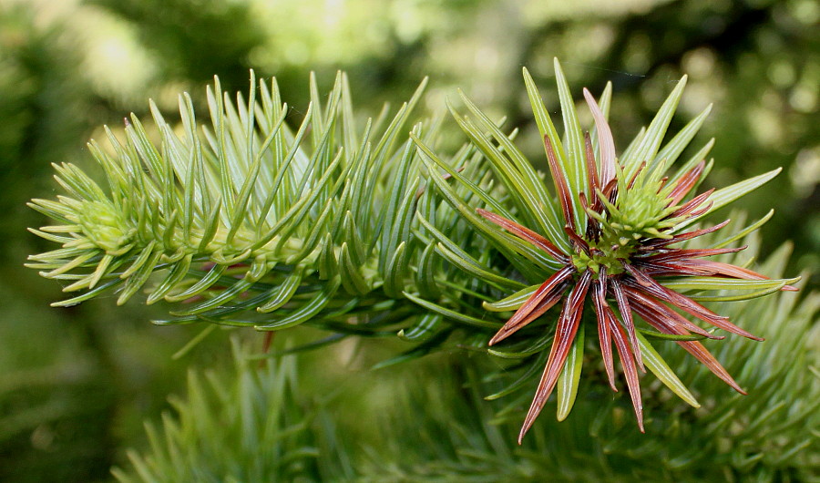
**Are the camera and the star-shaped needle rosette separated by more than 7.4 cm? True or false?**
true

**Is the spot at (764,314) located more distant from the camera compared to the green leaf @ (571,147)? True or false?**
true

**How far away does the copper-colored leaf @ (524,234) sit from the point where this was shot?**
15.6 cm

